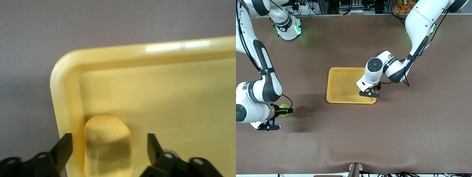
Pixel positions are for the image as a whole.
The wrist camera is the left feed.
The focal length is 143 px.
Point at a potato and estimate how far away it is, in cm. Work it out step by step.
Position in the image: (107, 144)
Endpoints: (85, 146), (131, 146)
Size in pixels = 131 - 85 = 46 px
Actual size ≈ 5.7 cm
Distance from the camera = focal length * actual size / size in pixels = 143 * 5.7 / 46 = 17.7 cm
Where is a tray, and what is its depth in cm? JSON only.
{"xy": [154, 54], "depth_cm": 16.3}
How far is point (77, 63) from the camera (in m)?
0.159
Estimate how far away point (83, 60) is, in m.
0.157
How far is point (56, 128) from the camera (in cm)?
19.4
